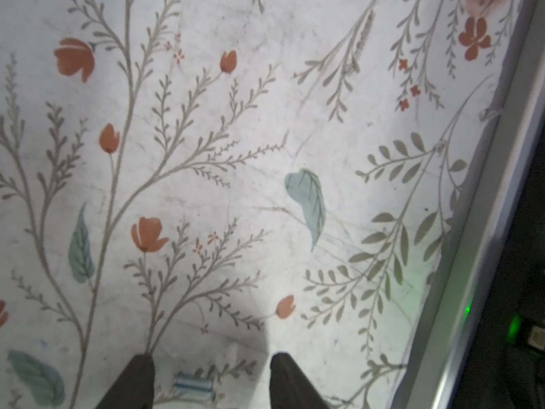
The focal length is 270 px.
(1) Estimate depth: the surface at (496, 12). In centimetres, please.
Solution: 13.6 centimetres
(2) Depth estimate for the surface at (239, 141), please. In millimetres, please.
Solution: 99 millimetres
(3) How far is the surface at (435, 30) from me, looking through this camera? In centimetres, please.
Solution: 12.6 centimetres
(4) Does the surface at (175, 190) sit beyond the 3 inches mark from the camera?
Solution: yes
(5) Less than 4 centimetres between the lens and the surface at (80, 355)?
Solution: no
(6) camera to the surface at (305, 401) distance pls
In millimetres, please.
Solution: 74 millimetres
